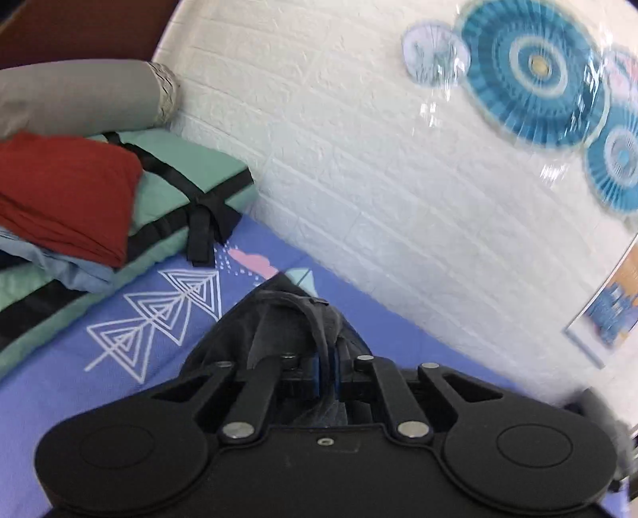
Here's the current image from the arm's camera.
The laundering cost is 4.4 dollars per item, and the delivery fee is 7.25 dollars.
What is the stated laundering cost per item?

The stated laundering cost is 4.4 dollars per item.

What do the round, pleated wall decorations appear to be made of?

Folded paper

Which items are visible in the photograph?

The photograph shows a black gripper holding dark fabric, a patterned bed covering, a green bundle with black straps, folded red and light blue cloths, a grey bolster, and decorations on a white wall.

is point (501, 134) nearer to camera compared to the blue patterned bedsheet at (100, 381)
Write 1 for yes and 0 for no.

0

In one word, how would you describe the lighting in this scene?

Bright

